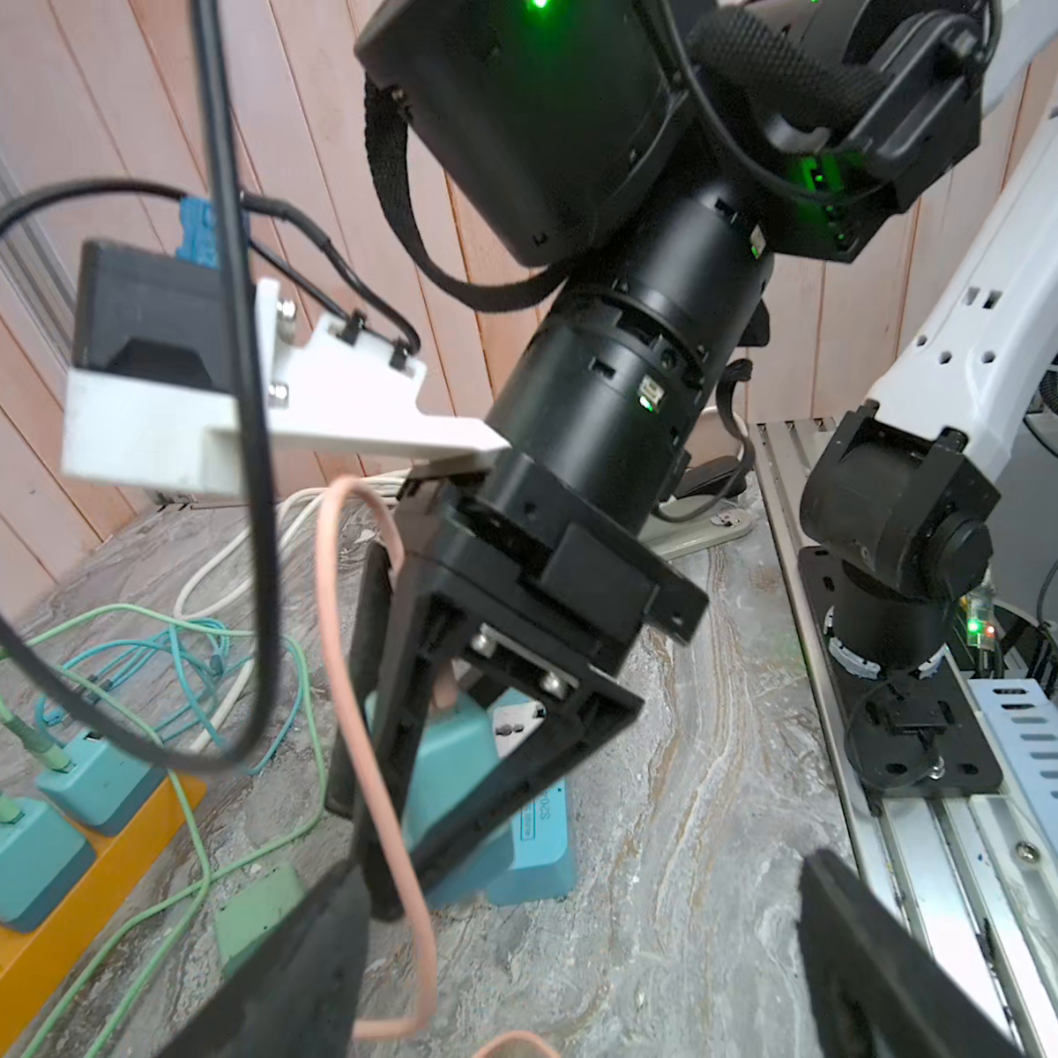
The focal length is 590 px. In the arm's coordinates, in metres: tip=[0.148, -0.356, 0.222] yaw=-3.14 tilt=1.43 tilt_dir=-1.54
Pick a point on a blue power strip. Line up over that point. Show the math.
Blue power strip: at (541, 829)
Going straight down, the gripper lands: below the image
Error right in the image ≈ -0.053 m
Error up in the image ≈ 0.117 m
Image right, in the arm's axes = (cos(yaw), sin(yaw)) = (cos(-3.14), sin(-3.14)) = (-1.000, -0.002)
Image up, in the arm's axes = (-sin(yaw), cos(yaw)) = (0.002, -1.000)
Move = error right × image right + error up × image up = -0.053 × (-1.000, -0.002) + 0.117 × (0.002, -1.000) = (0.053, -0.117) m
Goal = tip + move = (0.148, -0.356) + (0.053, -0.117) = (0.201, -0.473) m
Length of the move = √(0.053² + (-0.117)²) = 0.128 m
Lined up already (within 0.02 m)? 0.128 ≥ 0.02, so no
